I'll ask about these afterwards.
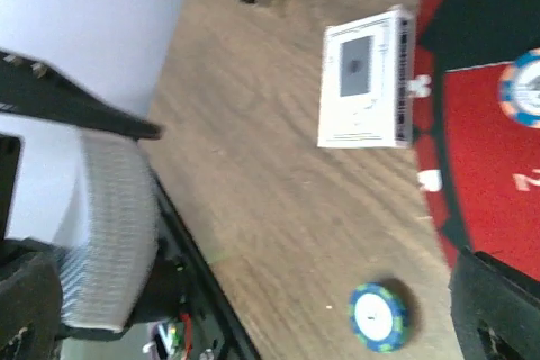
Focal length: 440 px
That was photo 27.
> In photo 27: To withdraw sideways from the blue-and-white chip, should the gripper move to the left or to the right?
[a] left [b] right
a
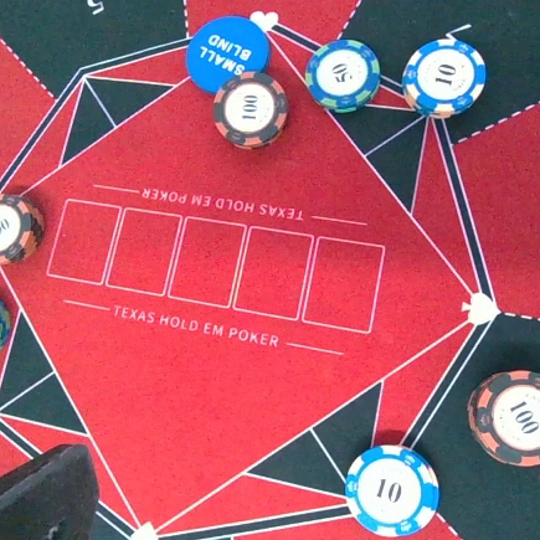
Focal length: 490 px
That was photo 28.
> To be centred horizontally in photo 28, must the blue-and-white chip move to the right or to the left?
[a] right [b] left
b
